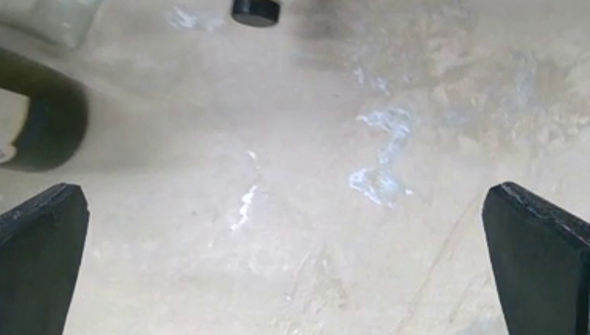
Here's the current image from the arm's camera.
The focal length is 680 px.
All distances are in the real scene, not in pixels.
> Between pixel (407, 122) and pixel (447, 63), how far is it? Tell me briefly.
Straight-line distance, pixel (447, 63) to pixel (407, 122): 1.7 inches.
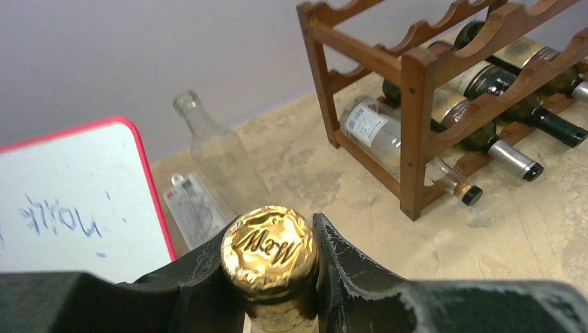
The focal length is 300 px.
> Between pixel (428, 57) and pixel (154, 84), how far is it? Tell me briefly.
Straight-line distance, pixel (154, 84) to pixel (428, 57): 21.0 inches.
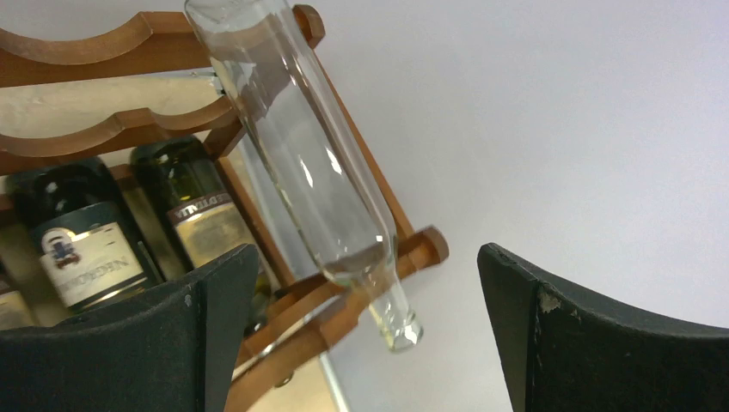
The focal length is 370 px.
> Between pixel (523, 243) and pixel (71, 211), how far is it? Tell me briefly.
Straight-line distance, pixel (71, 211) to pixel (523, 243): 14.9 inches.
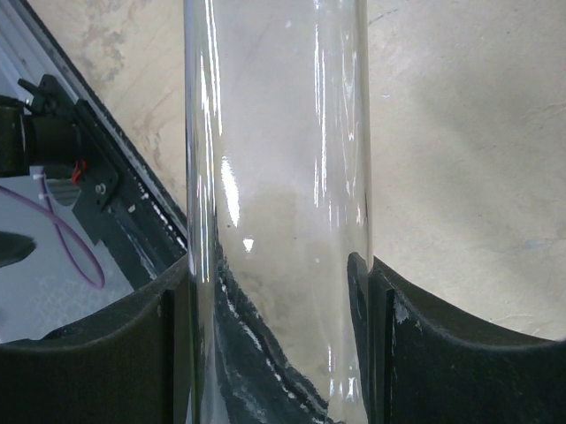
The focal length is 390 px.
> Between pixel (49, 206) and pixel (62, 245), how far is it? Tell me briefly.
Straight-line distance, pixel (62, 245) to pixel (49, 206): 2.4 inches.
